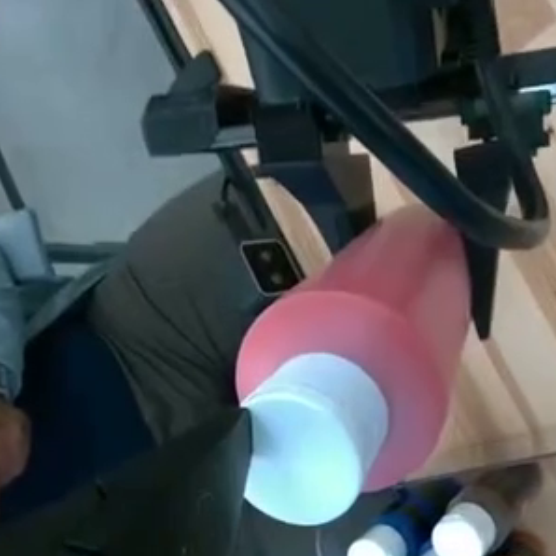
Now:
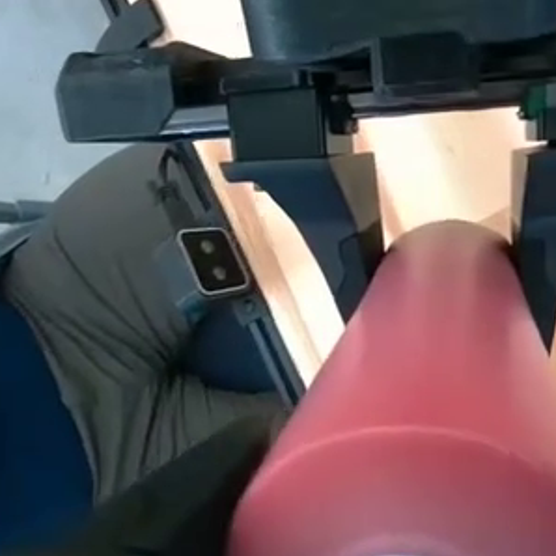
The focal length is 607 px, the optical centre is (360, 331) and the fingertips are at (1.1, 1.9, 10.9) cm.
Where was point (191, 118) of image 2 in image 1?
[230, 135]
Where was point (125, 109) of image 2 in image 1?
[187, 132]
